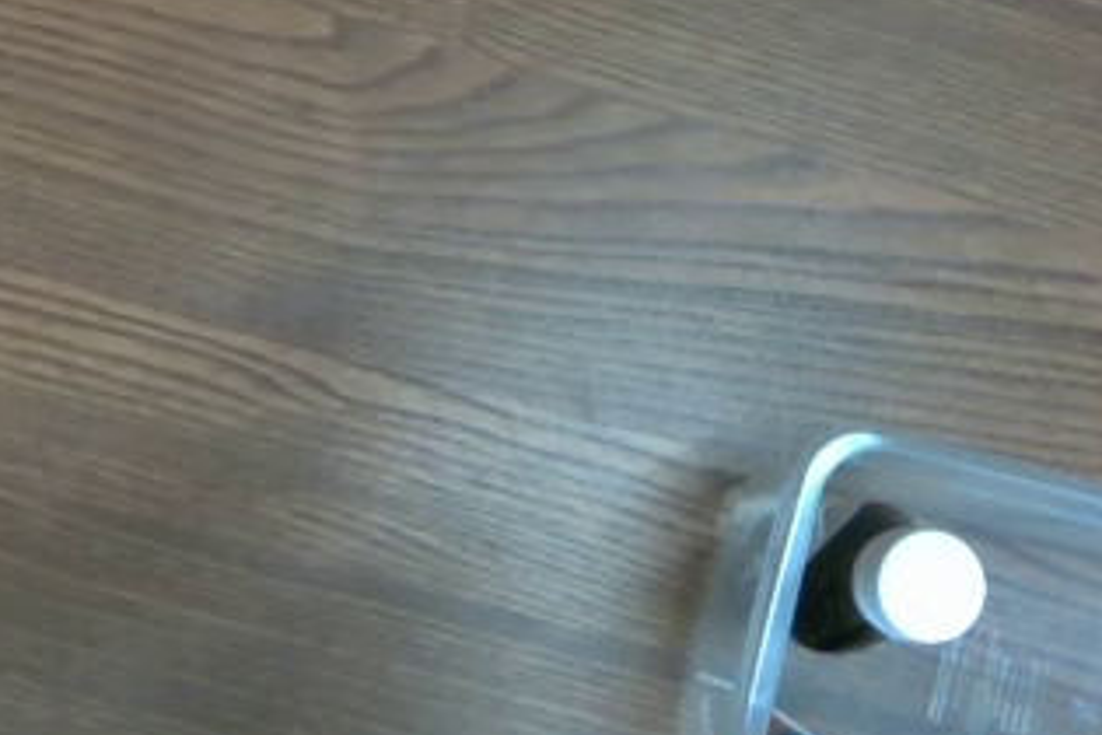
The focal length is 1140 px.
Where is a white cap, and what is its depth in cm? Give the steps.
Location: (921, 579)
Endpoints: (855, 586), (984, 586)
Apparent size = 984 - 855 = 129 px
Actual size: about 3.3 cm
Depth = focal length * actual size / apparent size = 1140 * 3.3 / 129 = 29.2 cm
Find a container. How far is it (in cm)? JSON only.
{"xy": [1100, 649], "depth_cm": 42.2}
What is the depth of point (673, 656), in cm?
40.8
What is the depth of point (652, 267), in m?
0.421
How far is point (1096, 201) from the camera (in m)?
0.440
